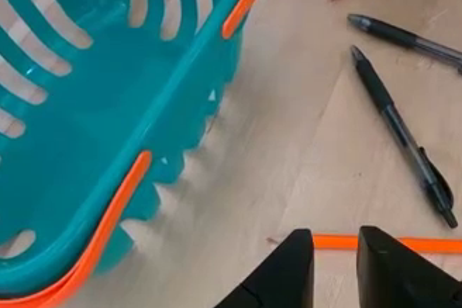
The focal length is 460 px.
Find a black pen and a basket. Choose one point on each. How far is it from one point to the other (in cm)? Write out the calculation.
Black pen: pixel (434, 183), depth ≈ 28.2 cm
Basket: pixel (23, 82), depth ≈ 29.9 cm
Gap across the image ≈ 27.4 cm
Depth gap = 29.9 - 28.2 = 1.7 cm
Straight-line distance = √(gap across the image² + depth gap²) = √(27.4² + 1.7²) = 27.5 cm
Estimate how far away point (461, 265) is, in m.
0.268
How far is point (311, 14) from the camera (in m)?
0.340
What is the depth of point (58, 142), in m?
0.292
